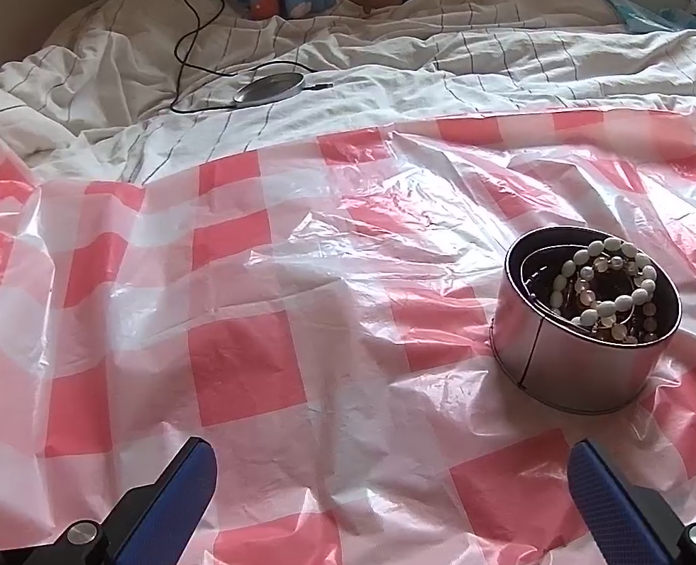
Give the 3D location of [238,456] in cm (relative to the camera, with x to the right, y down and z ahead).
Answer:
(-5.5, 8.3, 19.5)

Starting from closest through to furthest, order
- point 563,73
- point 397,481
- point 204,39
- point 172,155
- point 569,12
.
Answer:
point 397,481
point 172,155
point 563,73
point 204,39
point 569,12

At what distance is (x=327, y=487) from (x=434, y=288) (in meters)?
0.128

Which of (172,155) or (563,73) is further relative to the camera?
(563,73)

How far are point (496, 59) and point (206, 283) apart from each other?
22.74 inches

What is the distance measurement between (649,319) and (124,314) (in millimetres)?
297

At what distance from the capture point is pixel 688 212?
0.901 feet

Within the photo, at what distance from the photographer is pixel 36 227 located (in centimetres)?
28.3

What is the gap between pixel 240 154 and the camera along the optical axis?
392mm

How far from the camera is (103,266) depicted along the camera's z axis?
0.273 metres

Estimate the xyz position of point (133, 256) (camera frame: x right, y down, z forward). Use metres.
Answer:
(-0.156, -0.021, 0.290)

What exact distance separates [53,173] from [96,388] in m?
0.294

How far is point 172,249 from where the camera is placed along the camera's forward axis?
29.7cm

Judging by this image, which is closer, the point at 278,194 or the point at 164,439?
the point at 164,439

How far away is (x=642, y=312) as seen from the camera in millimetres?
189

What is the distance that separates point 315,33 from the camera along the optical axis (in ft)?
2.299

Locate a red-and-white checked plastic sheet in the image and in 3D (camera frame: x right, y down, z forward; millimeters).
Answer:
[250, 369], at (-51, 44, 220)

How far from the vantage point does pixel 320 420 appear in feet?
0.663

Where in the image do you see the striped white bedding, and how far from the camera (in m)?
(462, 63), 0.598 m

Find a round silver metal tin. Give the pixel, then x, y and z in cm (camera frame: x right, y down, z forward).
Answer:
(585, 347), at (10.0, 2.6, 16.5)
